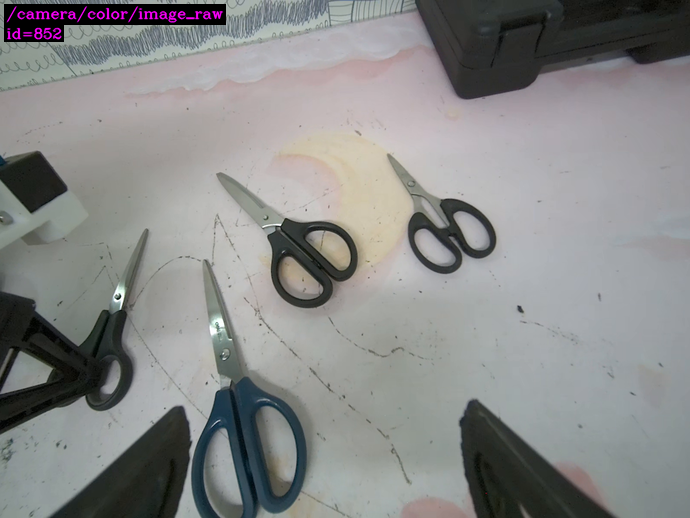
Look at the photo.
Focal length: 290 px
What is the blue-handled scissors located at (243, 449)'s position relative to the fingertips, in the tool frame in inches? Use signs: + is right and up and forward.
-1.9, -3.4, 1.7
